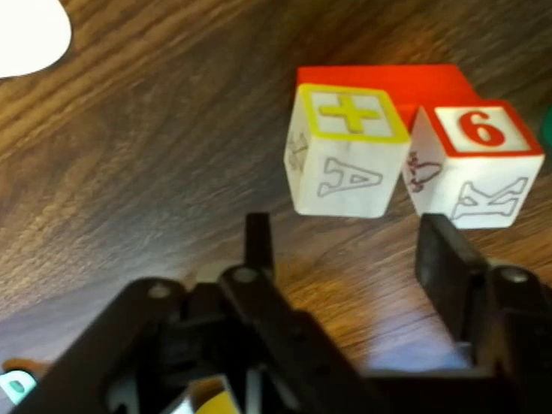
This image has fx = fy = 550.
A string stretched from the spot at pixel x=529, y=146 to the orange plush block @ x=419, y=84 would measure 4 centimeters.
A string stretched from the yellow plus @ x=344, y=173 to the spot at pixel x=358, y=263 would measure 13 centimeters.
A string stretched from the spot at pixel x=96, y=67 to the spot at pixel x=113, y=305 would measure 11 centimeters.
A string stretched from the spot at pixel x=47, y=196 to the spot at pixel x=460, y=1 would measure 18 centimeters.
